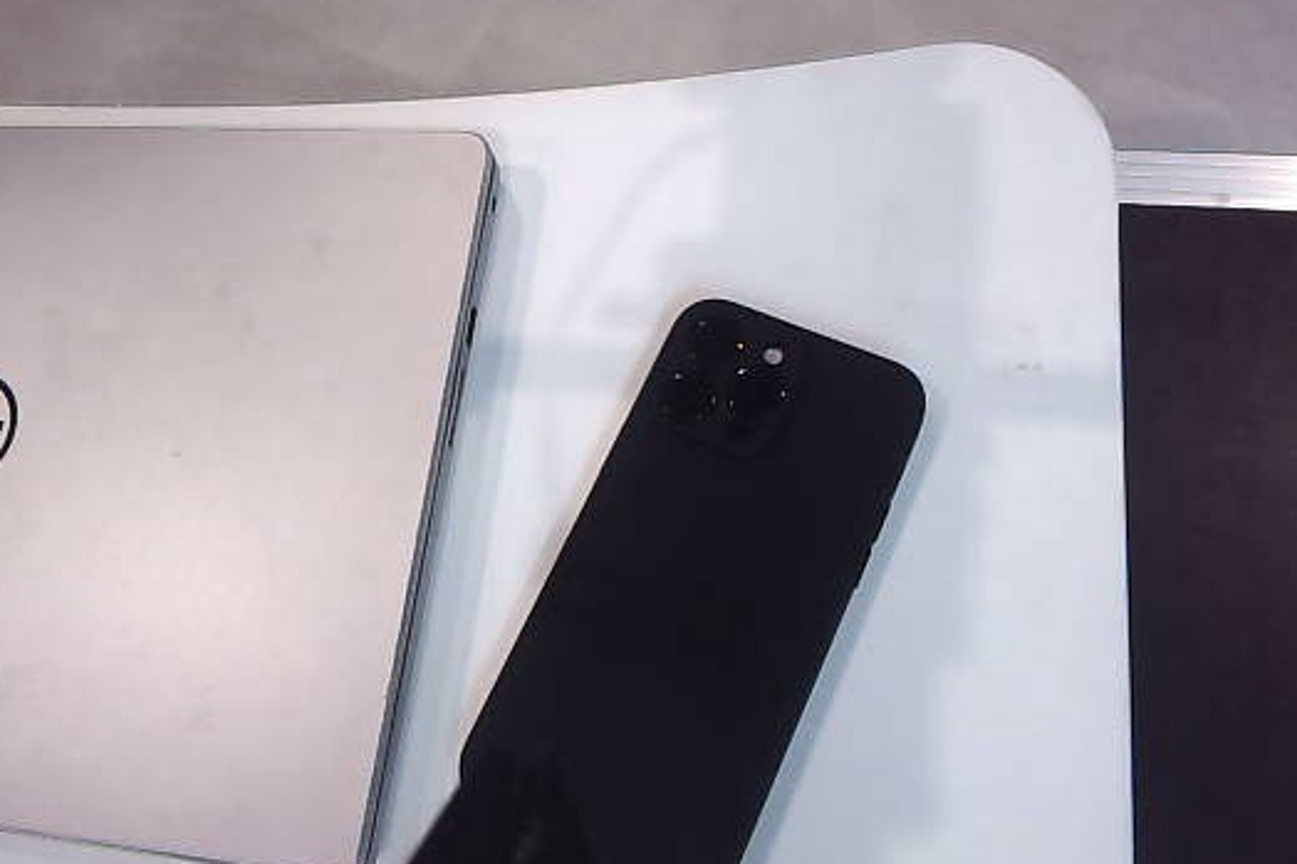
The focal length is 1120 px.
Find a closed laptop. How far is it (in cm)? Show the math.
Location: (124, 513)
Endpoints: (144, 848), (160, 130)
Span in pixels = sqrt((160 - 144)**2 + (848 - 130)**2) = 718 px
Physical span ~ 23.2 cm
Depth = focal length * physical span / span in pixels = 1120 * 23.2 / 718 = 36.2 cm
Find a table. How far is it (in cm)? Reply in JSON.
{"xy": [988, 513], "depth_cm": 31.9}
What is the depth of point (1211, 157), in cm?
54.3
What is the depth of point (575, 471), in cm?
34.6
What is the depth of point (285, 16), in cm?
133.7
